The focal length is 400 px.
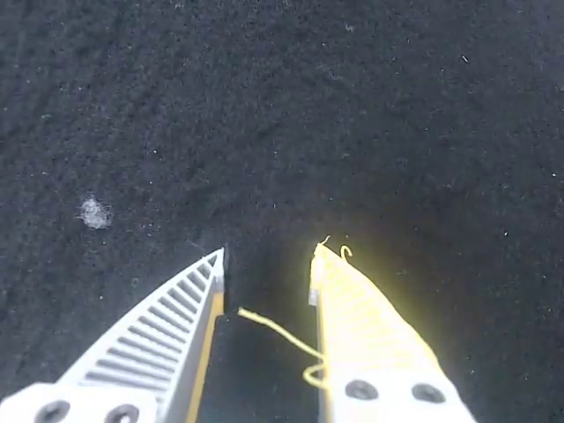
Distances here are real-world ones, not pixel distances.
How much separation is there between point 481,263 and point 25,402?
182 millimetres

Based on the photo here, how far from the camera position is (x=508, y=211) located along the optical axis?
196 mm

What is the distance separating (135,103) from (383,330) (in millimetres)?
134

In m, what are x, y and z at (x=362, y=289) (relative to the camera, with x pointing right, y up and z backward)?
(0.025, -0.023, -0.110)

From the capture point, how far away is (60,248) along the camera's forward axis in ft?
0.493

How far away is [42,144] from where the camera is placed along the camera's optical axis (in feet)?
0.520

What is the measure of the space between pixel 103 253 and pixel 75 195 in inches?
1.00

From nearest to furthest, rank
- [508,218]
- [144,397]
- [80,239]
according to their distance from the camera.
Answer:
[144,397]
[80,239]
[508,218]

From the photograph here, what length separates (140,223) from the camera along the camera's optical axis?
0.158 metres

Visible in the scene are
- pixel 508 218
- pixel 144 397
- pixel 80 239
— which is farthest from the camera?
pixel 508 218

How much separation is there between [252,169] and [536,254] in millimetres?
142

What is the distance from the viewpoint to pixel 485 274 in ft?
0.605

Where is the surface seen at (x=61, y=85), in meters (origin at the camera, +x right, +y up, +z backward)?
(-0.087, 0.050, -0.166)

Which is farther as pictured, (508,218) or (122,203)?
(508,218)

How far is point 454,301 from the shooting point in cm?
17.8

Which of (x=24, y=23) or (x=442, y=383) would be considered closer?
(x=442, y=383)

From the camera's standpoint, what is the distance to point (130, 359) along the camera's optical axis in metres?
0.084

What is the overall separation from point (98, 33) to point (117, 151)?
0.182 ft

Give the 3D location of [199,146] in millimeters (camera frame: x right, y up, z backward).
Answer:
(-31, 25, -171)

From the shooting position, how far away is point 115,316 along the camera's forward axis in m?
0.149

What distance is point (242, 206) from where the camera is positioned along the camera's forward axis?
6.69 inches

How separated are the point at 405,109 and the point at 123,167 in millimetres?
136

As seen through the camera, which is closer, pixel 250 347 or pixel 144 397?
pixel 144 397
